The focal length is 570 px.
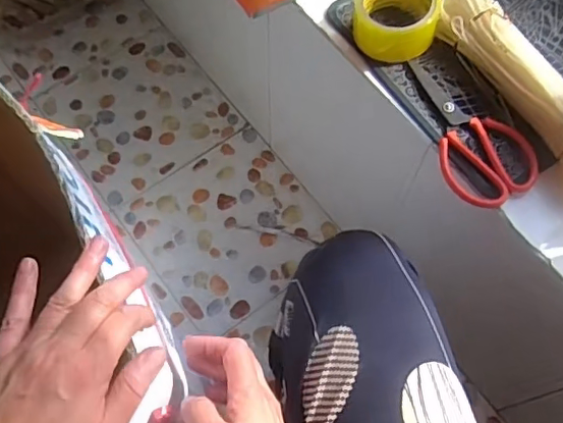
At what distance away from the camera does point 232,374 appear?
1.329ft

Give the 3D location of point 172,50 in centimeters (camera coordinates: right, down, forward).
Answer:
(-21.6, -31.9, 117.5)

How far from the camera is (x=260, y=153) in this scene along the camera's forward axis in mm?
1069

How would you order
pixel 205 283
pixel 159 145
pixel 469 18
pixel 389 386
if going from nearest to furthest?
1. pixel 389 386
2. pixel 469 18
3. pixel 205 283
4. pixel 159 145

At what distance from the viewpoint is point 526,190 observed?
589 millimetres

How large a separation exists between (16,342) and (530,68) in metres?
0.53

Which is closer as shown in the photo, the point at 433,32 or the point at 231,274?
the point at 433,32

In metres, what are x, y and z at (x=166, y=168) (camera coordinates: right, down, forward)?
(-0.209, -0.076, 1.063)

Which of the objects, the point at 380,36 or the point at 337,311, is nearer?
the point at 337,311

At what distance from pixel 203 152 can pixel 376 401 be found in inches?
29.53

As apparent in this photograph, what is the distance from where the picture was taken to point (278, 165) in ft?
3.50

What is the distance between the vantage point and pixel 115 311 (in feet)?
1.17

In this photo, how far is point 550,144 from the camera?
587 mm

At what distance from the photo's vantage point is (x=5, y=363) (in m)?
0.34

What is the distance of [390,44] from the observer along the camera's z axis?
25.73 inches

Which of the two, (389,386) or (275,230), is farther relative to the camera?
(275,230)

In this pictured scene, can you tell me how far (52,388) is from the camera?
1.042 feet

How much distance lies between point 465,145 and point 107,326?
425 millimetres

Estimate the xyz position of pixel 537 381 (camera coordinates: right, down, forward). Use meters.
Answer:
(0.371, 0.247, 0.800)

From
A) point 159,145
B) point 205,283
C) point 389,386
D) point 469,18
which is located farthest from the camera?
point 159,145

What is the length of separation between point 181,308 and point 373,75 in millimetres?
513

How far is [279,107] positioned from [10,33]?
1.903 ft

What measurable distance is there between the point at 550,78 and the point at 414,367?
1.162 ft
